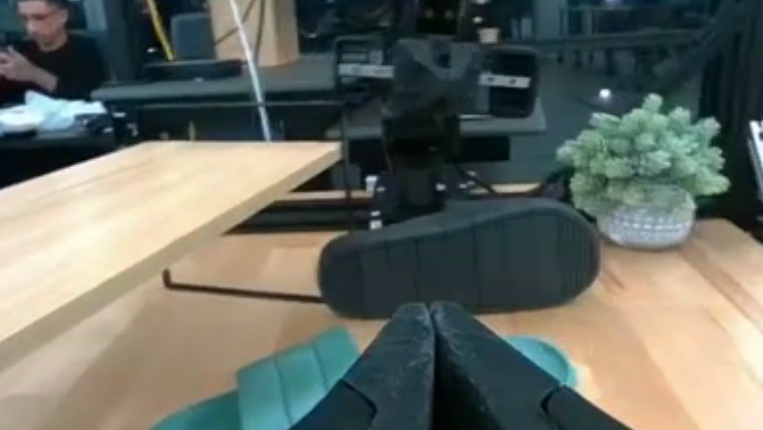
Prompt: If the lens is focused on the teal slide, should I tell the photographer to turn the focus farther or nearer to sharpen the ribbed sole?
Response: farther

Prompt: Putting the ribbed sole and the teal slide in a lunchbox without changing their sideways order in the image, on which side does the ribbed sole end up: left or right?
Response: right

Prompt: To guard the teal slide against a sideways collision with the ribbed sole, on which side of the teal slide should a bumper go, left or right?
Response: right

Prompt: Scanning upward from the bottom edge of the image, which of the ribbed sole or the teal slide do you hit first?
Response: the teal slide

